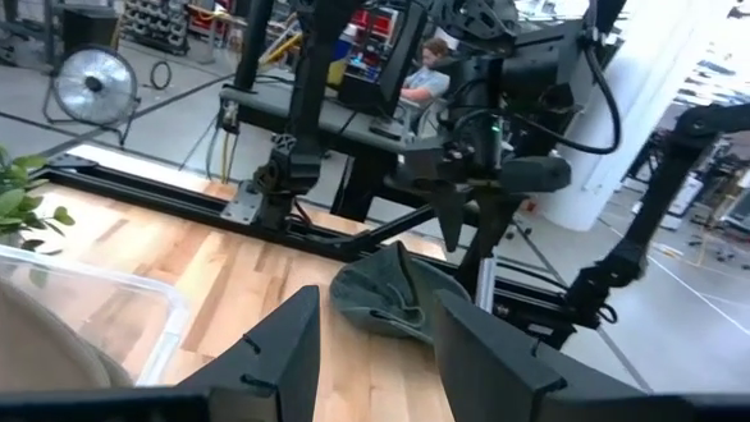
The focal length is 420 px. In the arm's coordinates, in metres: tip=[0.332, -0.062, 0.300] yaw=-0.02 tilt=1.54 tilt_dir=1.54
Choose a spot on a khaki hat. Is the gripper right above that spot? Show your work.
Khaki hat: at (5, 349)
Going straight down, the gripper lands: below the image
Error right in the image: about -0.188 m
Error up in the image: about 0.133 m
Image right, in the arm's axes = (cos(yaw), sin(yaw)) = (cos(-0.02), sin(-0.02)) = (1.000, -0.020)
Image up, in the arm's axes = (-sin(yaw), cos(yaw)) = (0.020, 1.000)
Move = error right * image right + error up * image up = -0.188 * (1.000, -0.020) + 0.133 * (0.020, 1.000) = (-0.185, 0.137) m
Goal = tip + move = (0.332, -0.062) + (-0.185, 0.137) = (0.147, 0.075) m
Distance to move = sqrt((-0.185)^2 + 0.137^2) = 0.230 m
Lined up (within 0.02 m)? 0.230 >= 0.02, so no
